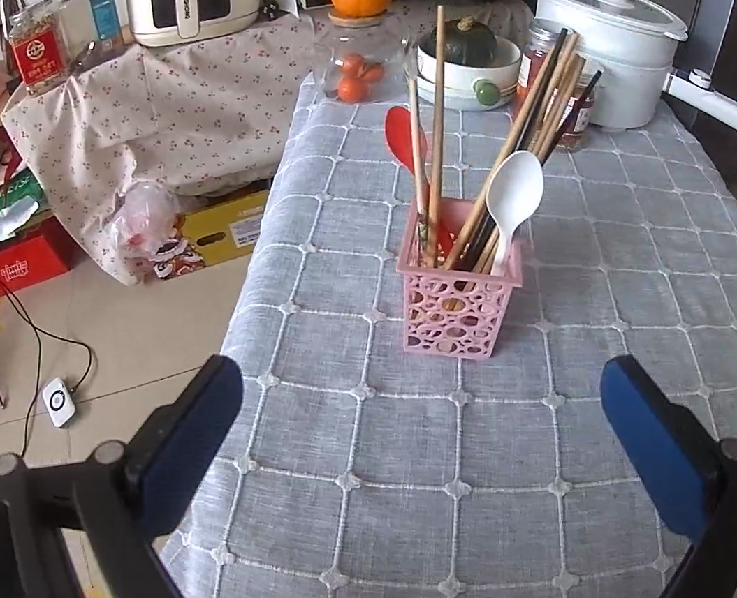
**Which has more distance from the camera: the spot at [358, 262] or the spot at [453, 331]? Tell me briefly.**
The spot at [358, 262] is further away.

**Does the spot at [162, 377] lie beyond 30cm of the camera? Answer yes or no.**
Yes

**Find which of the spot at [121, 516] and the spot at [682, 285] lies farther from the camera. Tell me briefly.**
That's the spot at [682, 285].

**Is the spot at [304, 144] less than 80cm out from the lens? Answer yes or no.**
Yes

